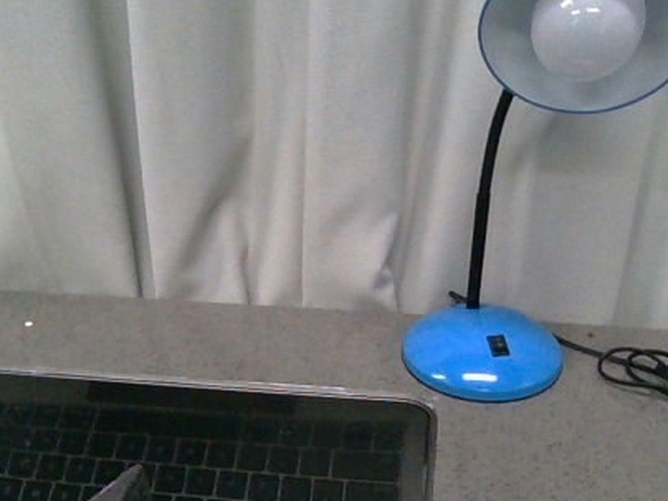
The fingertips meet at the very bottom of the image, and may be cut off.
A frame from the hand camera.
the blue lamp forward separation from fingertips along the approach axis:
32.7 centimetres.
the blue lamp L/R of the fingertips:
Right.
